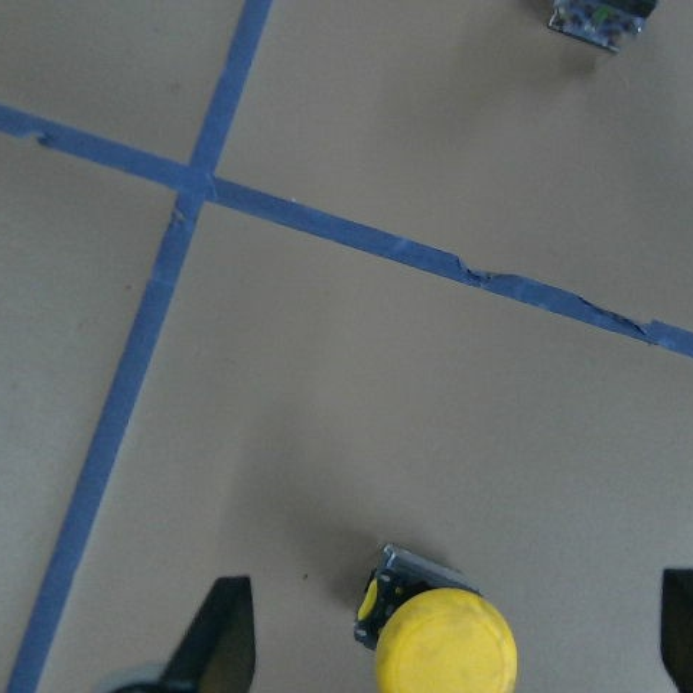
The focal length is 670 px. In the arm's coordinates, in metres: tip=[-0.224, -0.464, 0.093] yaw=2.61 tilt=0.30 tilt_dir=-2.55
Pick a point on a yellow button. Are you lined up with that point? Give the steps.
Yellow button: at (446, 641)
Where the gripper would land: (404, 539)
Error right in the picture ≈ 0.003 m
Error up in the picture ≈ -0.019 m
Picture right, in the arm's axes = (cos(yaw), sin(yaw)) = (cos(2.61), sin(2.61)) = (-0.862, 0.507)
Picture up, in the arm's axes = (-sin(yaw), cos(yaw)) = (-0.507, -0.862)
Move = error right × picture right + error up × picture up = 0.003 × (-0.862, 0.507) + (-0.019) × (-0.507, -0.862) = (0.007, 0.018) m
Goal = tip + move = (-0.224, -0.464) + (0.007, 0.018) = (-0.217, -0.446) m
Distance to move = √(0.007² + 0.018²) = 0.019 m
Lined up (within 0.02 m)? 0.019 < 0.02, so yes
